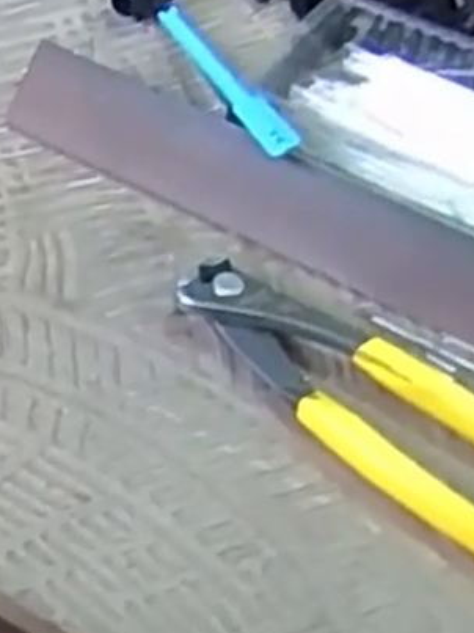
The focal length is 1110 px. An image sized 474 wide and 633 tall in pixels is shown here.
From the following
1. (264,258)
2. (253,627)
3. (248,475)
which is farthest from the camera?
(264,258)

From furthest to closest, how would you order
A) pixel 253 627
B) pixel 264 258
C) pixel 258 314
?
pixel 264 258 > pixel 258 314 > pixel 253 627

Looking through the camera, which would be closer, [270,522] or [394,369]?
[270,522]

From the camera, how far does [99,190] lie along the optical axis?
41.7 centimetres

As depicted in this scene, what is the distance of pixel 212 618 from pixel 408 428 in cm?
9.4

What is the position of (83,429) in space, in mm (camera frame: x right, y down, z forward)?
(-47, 34, 333)

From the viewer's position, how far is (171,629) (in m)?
0.289

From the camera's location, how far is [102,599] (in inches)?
11.46

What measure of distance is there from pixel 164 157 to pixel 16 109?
65 millimetres

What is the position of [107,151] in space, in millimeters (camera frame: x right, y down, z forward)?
(-50, -63, 429)

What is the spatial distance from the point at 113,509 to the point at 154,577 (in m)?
0.024

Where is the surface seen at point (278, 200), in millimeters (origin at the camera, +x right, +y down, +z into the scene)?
(15, -42, 410)

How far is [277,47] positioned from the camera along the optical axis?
0.491 metres

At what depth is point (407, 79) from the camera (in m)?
0.485

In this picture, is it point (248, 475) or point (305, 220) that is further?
point (305, 220)

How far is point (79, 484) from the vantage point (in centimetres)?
31.8

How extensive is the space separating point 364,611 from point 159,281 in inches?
5.55

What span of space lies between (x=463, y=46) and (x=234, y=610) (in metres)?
0.282

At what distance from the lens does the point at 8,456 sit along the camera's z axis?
0.319 meters

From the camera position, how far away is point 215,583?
0.987ft

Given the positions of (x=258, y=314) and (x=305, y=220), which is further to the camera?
(x=305, y=220)

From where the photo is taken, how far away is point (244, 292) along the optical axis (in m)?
0.366
